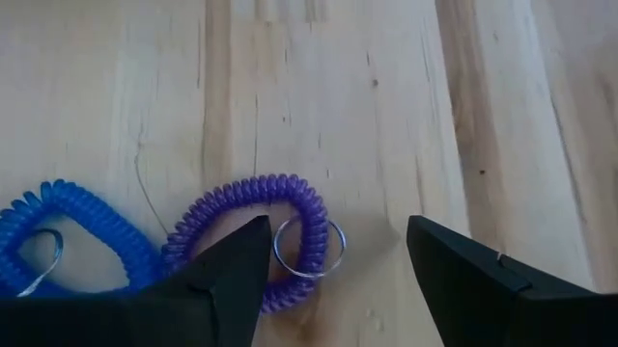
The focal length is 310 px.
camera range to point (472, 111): 12 cm
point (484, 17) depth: 13 cm
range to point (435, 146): 12 cm
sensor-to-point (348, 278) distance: 11 cm
